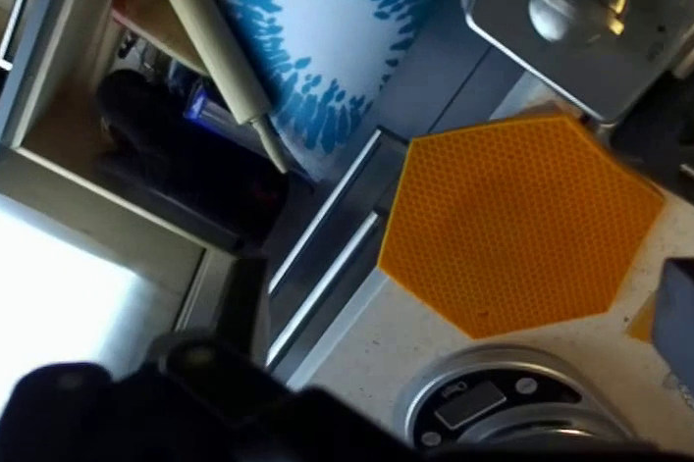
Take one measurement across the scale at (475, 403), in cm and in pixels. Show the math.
True size ≈ 14.5 cm
Edges: (400, 398), (598, 394)
Size in the image = √((598 - 400)² + (398 - 394)²) = 198 px
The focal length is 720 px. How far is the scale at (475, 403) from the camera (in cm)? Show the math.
Distance = focal length × true size / size in the image = 720 × 14.5 / 198 = 52.7 cm
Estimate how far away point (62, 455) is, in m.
0.09
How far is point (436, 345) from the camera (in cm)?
53.6
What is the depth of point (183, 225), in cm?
116.9
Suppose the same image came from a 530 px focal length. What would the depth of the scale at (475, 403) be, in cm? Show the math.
Distance = focal length × true size / size in the image = 530 × 14.5 / 198 = 38.8 cm
